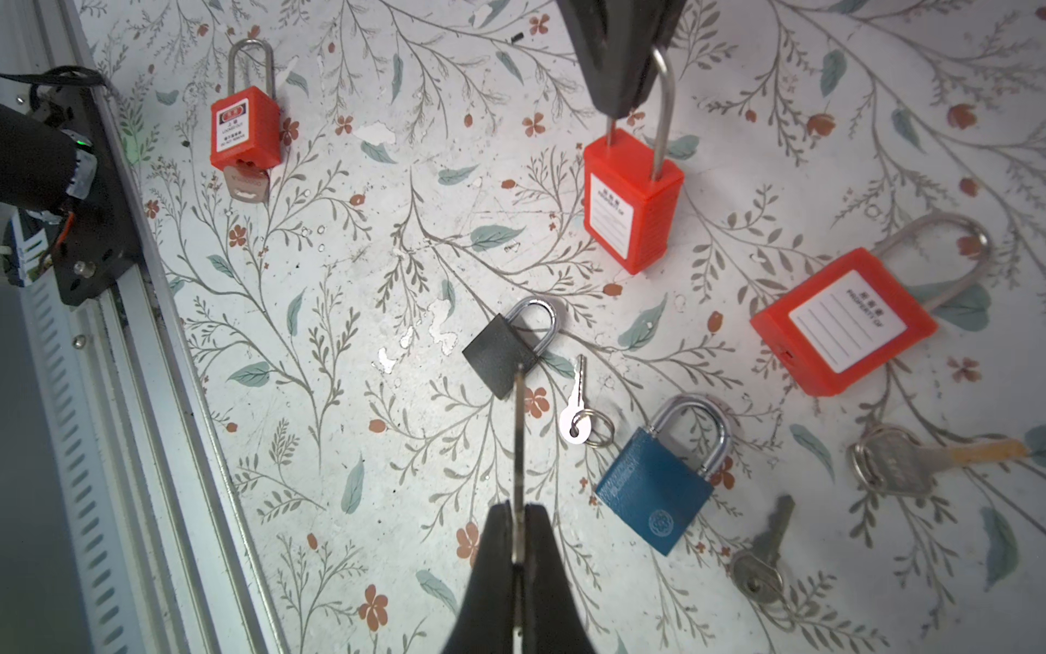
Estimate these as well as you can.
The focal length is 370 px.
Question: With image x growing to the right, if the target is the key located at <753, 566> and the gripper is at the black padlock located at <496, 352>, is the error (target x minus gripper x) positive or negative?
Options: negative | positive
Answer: positive

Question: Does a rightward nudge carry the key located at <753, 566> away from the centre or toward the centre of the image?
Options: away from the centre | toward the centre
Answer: away from the centre

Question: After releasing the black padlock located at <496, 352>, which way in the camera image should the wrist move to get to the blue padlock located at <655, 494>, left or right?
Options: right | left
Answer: right

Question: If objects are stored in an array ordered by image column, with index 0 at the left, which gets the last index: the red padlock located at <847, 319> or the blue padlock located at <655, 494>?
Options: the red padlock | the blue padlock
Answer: the red padlock

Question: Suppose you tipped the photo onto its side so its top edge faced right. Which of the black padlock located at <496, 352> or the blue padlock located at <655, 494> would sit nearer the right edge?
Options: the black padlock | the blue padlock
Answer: the black padlock

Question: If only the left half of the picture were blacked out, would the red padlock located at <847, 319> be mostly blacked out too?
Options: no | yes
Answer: no

